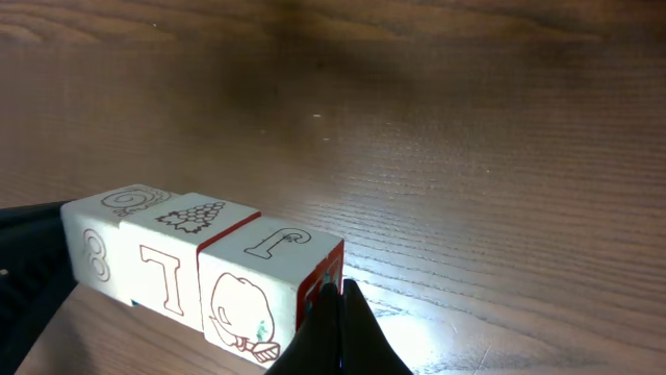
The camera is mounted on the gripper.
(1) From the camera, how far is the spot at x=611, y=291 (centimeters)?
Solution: 19.1 cm
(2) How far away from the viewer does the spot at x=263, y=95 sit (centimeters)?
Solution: 25.1 cm
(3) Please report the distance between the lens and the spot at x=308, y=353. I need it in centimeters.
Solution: 6.1 cm
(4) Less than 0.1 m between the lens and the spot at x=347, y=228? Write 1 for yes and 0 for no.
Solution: 0
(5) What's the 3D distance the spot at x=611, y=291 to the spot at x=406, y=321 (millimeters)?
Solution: 120 mm
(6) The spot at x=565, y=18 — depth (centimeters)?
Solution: 18.8 cm
